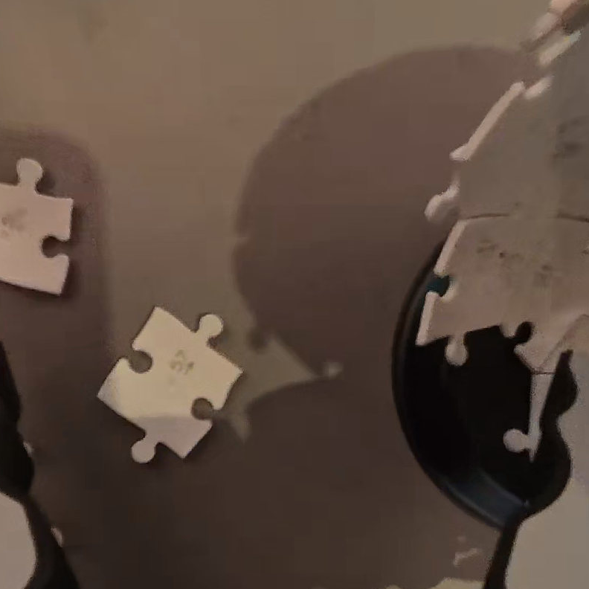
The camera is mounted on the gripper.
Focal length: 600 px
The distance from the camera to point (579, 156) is 3.5 inches.
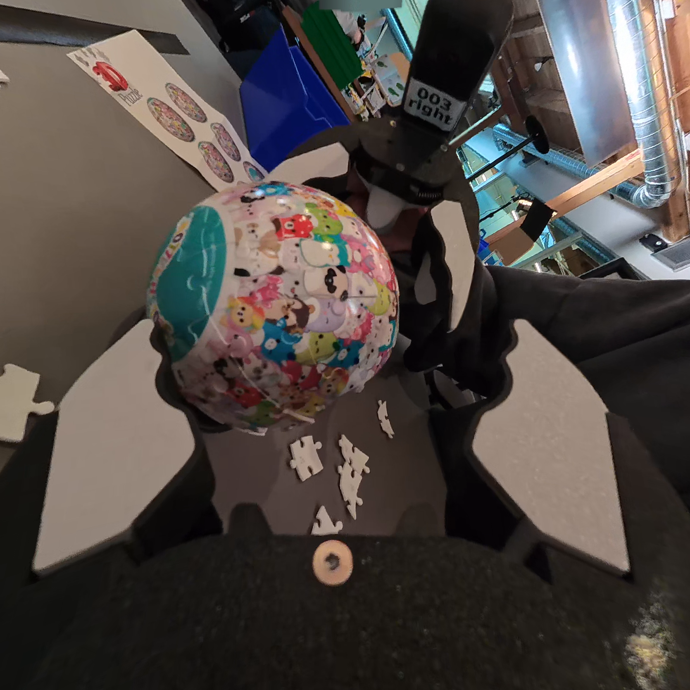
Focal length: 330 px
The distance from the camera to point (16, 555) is 2.1 inches.
